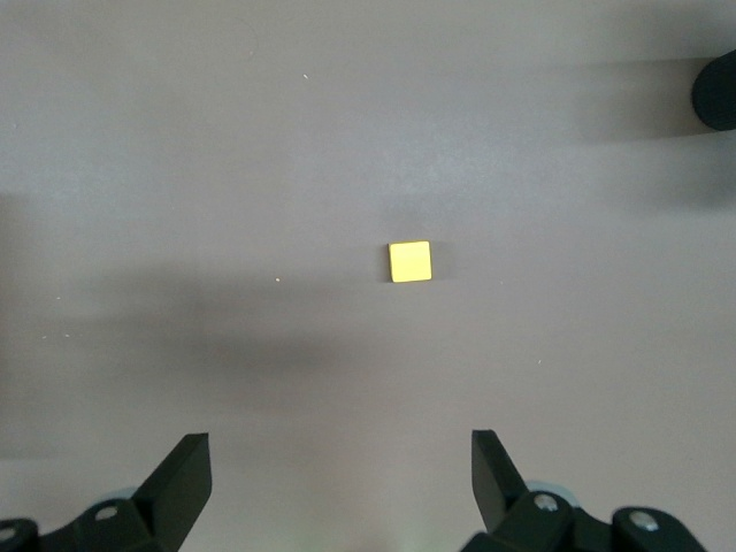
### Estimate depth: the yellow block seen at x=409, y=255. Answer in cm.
57.4 cm

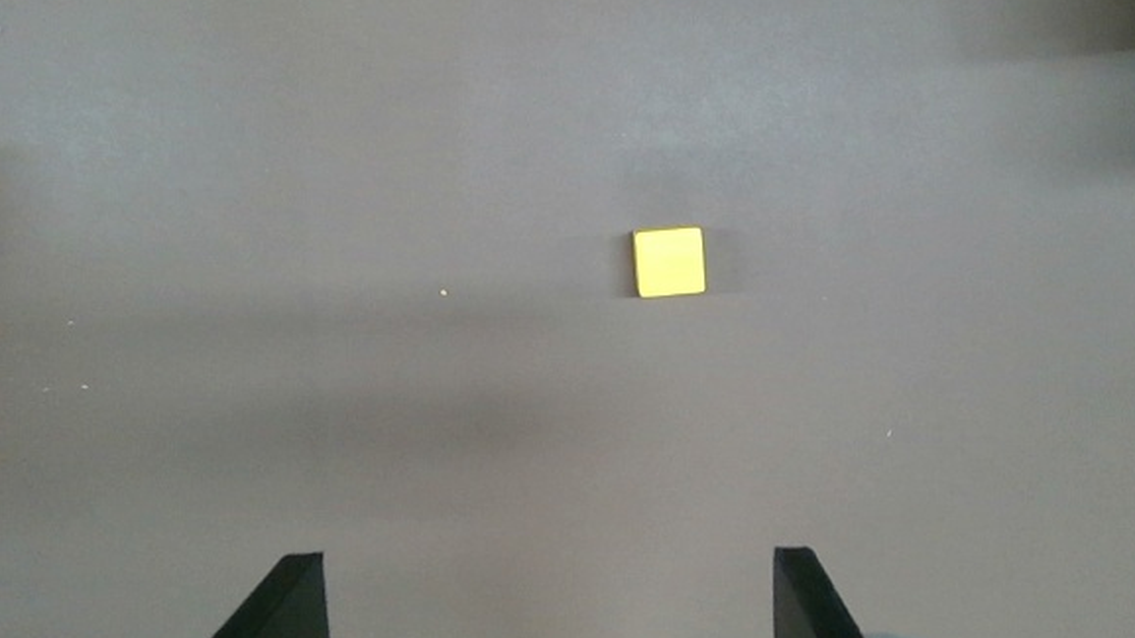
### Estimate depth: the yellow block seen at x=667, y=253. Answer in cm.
57.8 cm

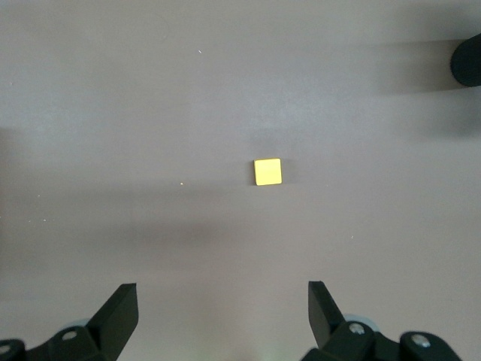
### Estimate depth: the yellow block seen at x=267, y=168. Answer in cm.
57.8 cm

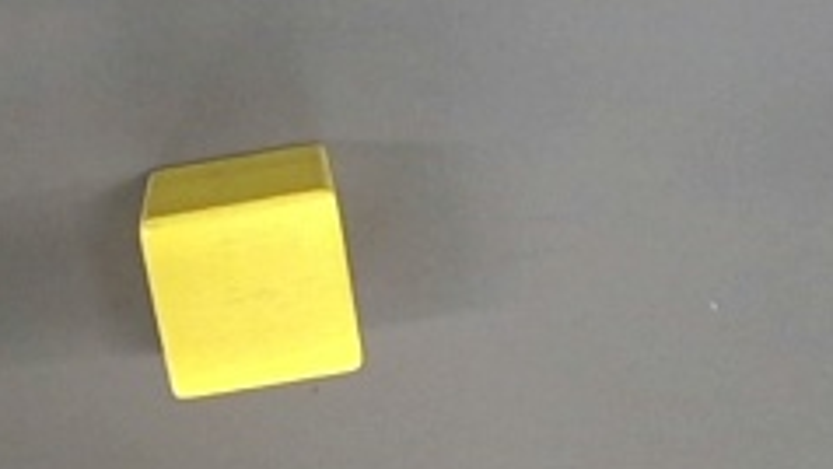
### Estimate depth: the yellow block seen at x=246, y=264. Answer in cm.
34.3 cm

